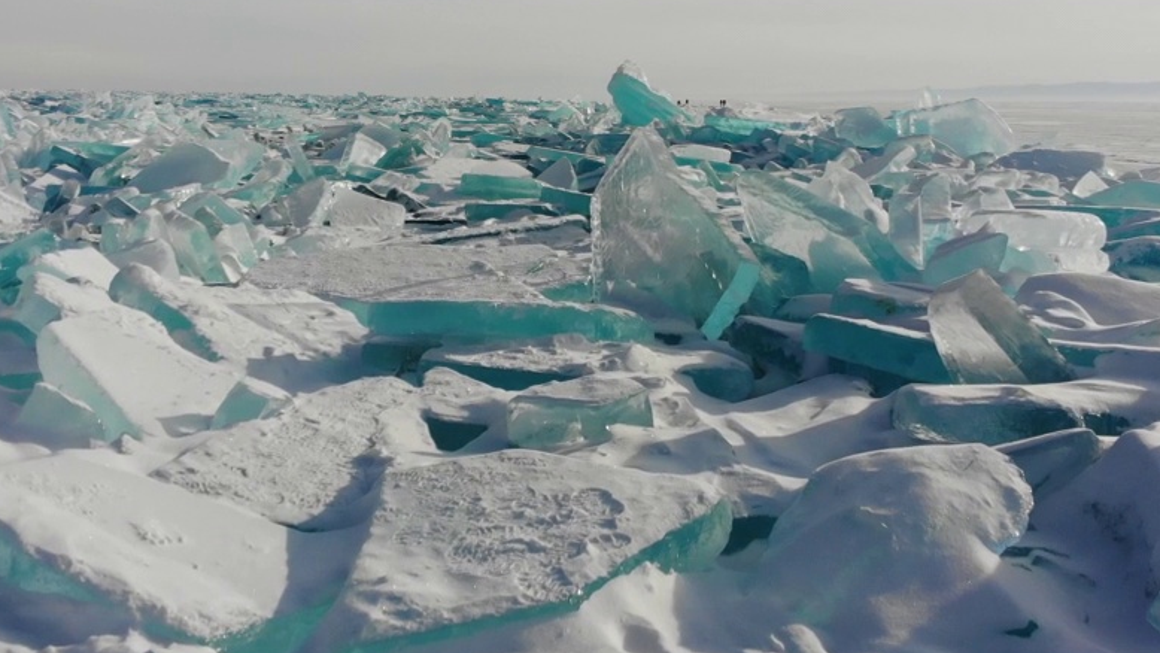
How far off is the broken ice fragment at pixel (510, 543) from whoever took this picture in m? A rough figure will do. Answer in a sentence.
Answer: The camera depth at the broken ice fragment at pixel (510, 543) is 3.0 meters.
